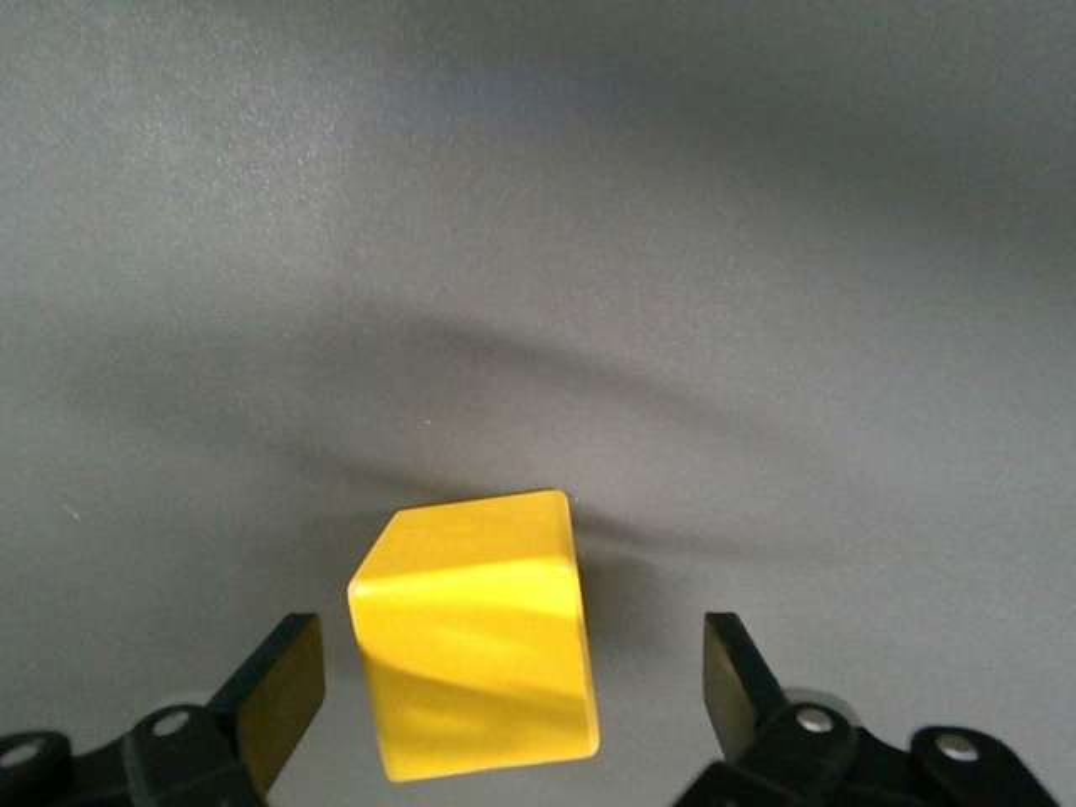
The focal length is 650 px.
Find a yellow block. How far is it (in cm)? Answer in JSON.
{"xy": [464, 601], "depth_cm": 13.6}
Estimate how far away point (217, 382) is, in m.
0.180
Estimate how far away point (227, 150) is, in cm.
17.0
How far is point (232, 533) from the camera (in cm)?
18.7
